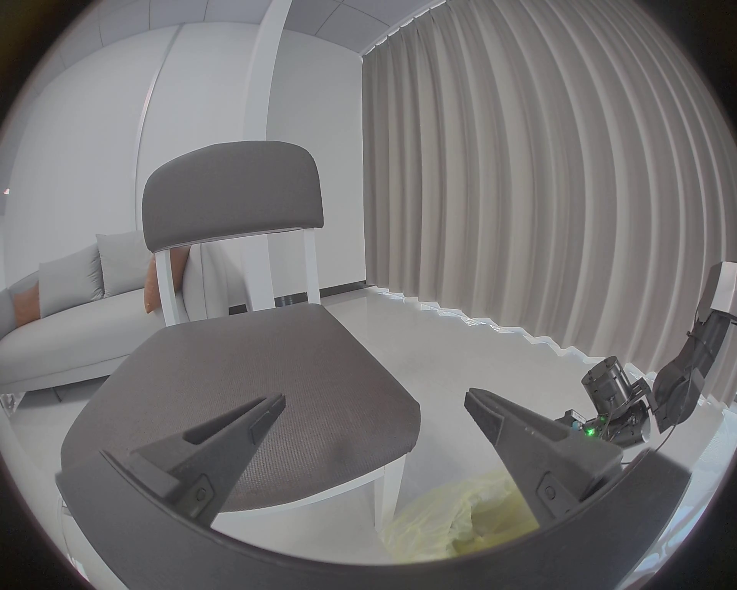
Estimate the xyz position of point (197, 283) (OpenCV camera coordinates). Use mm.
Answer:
(-725, -54, 678)

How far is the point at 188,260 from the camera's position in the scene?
2.175 ft

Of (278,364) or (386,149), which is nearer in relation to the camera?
(278,364)

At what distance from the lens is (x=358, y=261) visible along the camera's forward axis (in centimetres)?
208.6

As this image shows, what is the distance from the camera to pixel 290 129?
135.9 centimetres

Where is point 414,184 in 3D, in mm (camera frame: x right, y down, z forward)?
(380, -909, 1473)

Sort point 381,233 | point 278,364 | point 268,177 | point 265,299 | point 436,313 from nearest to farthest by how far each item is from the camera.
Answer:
1. point 278,364
2. point 268,177
3. point 265,299
4. point 436,313
5. point 381,233

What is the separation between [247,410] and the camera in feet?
0.227

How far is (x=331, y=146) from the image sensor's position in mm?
1628

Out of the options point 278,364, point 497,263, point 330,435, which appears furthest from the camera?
point 497,263

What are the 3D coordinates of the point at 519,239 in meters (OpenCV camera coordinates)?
(0.901, -0.338, 0.976)

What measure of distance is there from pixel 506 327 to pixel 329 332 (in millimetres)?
1292

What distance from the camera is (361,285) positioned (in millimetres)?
2190

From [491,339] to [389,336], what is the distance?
628 millimetres

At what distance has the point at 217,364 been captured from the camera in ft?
0.641

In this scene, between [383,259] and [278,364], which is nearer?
[278,364]

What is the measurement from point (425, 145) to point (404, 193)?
0.434 m

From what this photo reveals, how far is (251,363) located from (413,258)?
157.7cm

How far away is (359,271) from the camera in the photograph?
6.983ft

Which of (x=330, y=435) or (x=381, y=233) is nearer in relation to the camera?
(x=330, y=435)

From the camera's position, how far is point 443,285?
1.431m

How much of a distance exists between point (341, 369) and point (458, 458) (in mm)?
539

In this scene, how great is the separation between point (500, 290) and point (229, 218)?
1385mm
